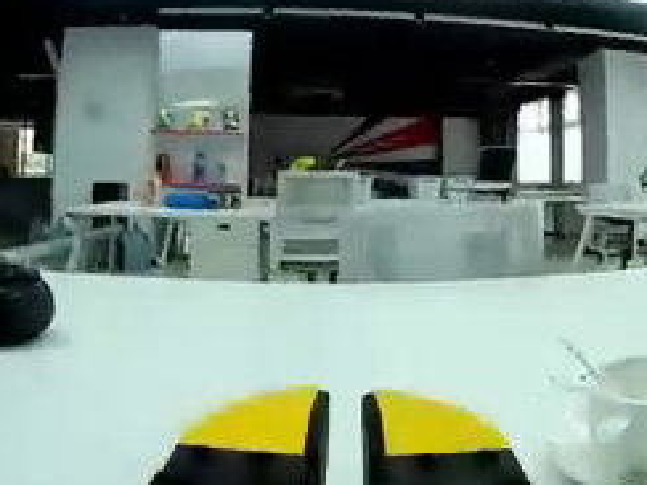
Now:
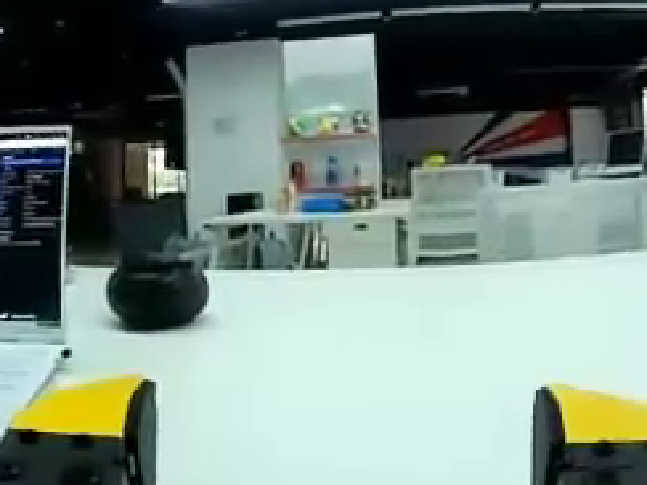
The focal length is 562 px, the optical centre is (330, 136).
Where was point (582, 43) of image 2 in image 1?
[461, 56]
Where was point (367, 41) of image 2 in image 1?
[245, 37]
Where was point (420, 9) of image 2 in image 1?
[302, 9]
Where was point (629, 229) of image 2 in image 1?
[496, 243]
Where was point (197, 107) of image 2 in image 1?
[70, 89]
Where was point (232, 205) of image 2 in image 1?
[97, 193]
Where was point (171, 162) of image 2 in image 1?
[39, 144]
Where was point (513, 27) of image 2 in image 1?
[393, 34]
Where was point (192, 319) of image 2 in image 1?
[36, 335]
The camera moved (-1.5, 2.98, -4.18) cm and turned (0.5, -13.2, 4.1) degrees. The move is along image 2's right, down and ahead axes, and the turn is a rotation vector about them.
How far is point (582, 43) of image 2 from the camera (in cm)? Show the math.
Match in image 1: (461, 56)
Lens distortion: too large to triangulate
Depth by eye ≈ 530.5 cm
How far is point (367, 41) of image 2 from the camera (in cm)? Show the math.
Match in image 1: (245, 37)
Lens distortion: small
Without the rotation = (245, 37) rotated by (-0.5, 13.2, -4.1) degrees = (369, 45)
Shift in y = 45 - 41 = 4 px, too small to triangulate
Depth by eye ≈ 433.7 cm
